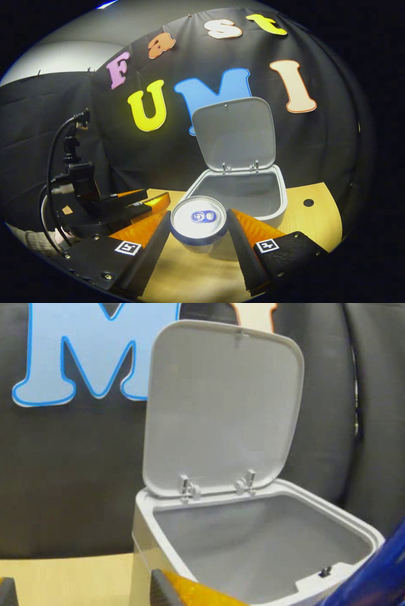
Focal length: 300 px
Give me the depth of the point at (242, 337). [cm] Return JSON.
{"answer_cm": 30.3}
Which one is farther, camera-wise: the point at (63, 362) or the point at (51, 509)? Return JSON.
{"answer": "point at (51, 509)"}
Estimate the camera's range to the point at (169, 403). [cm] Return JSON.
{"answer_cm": 29.6}
